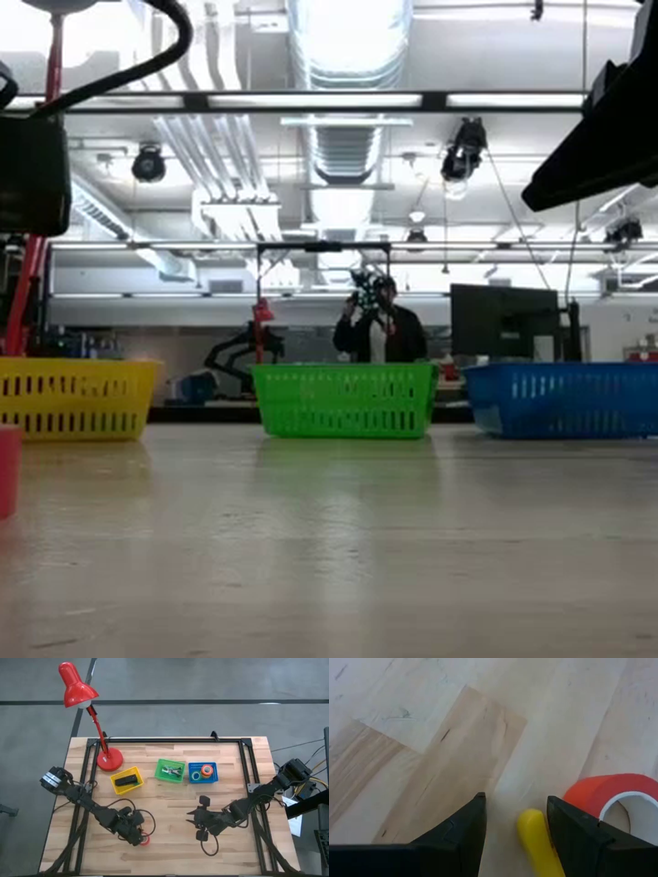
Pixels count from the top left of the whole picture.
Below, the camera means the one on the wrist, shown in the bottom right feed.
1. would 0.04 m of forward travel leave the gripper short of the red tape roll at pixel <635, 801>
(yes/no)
no
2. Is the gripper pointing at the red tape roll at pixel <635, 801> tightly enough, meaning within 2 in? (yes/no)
no
